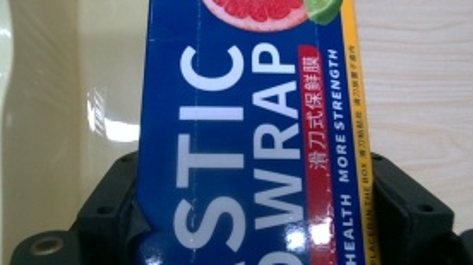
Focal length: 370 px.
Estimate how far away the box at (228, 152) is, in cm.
8.5
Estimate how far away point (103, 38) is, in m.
0.34
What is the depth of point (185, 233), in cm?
8.0
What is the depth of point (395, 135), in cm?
37.6
